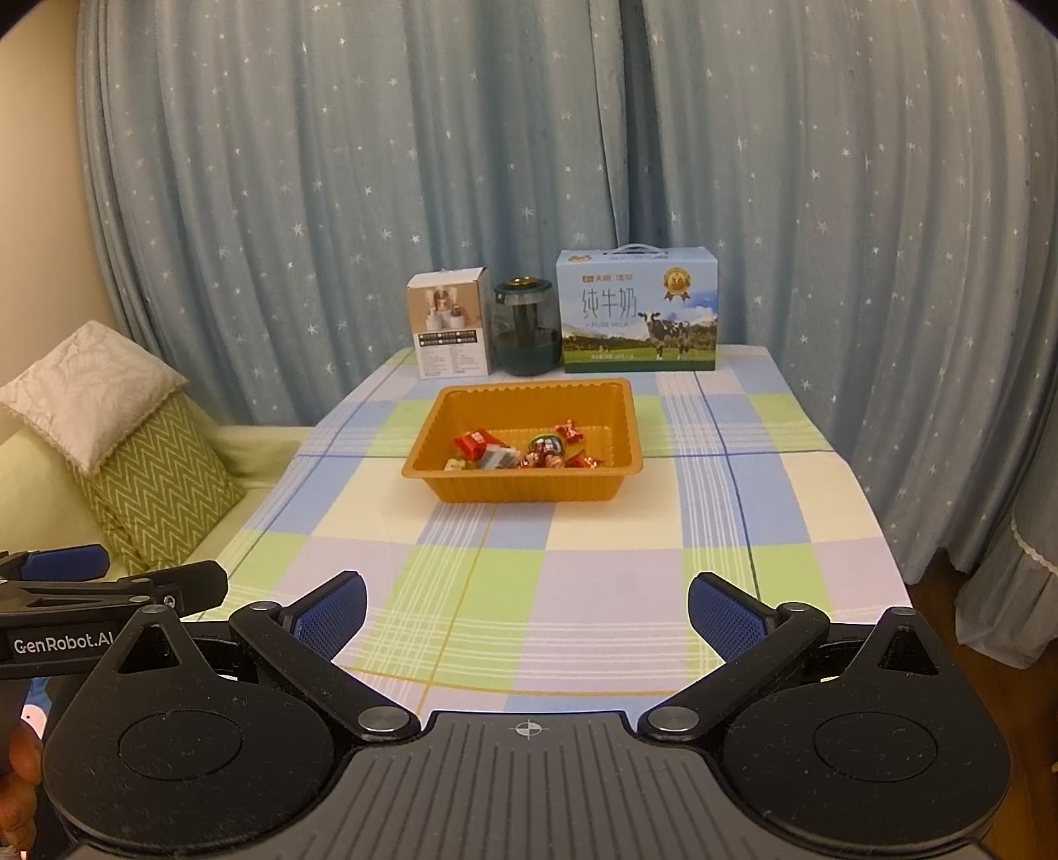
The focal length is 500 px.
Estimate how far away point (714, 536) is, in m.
0.51
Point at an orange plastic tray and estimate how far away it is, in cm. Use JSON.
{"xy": [512, 410], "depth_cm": 71.9}
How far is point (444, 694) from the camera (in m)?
0.39
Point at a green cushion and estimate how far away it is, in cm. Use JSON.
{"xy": [159, 494], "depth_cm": 99.6}
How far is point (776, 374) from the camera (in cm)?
81.3
